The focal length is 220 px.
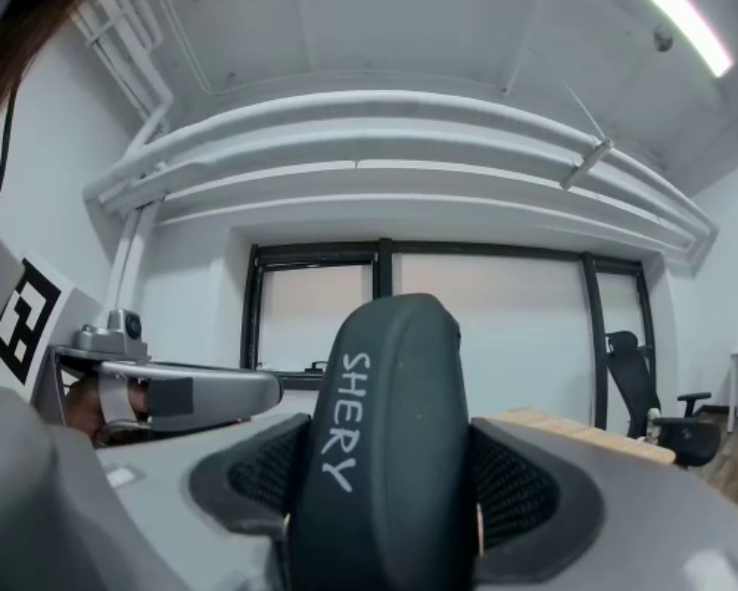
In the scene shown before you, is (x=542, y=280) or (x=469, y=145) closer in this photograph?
(x=469, y=145)

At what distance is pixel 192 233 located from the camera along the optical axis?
1.253 meters

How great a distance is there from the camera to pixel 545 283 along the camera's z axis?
141.9 cm

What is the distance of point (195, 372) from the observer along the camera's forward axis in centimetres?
10.9

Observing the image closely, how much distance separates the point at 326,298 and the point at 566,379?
187.5 cm

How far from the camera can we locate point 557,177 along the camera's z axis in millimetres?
968

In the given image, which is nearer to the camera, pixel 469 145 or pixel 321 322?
pixel 469 145

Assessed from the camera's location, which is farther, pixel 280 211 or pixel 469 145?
pixel 280 211

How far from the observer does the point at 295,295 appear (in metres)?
1.457

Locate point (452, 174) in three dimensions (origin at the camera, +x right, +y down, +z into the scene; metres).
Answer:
(0.470, -0.702, 1.146)

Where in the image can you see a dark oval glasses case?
(379, 478)

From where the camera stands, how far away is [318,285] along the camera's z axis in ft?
4.785

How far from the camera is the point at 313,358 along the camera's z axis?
1.371 m

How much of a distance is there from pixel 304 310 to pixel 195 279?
703 mm

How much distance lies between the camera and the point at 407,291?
1443mm

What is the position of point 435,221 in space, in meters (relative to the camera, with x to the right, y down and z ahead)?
(0.379, -0.431, 1.226)

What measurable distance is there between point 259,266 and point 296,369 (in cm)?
73.4

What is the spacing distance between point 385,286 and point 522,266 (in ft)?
3.529
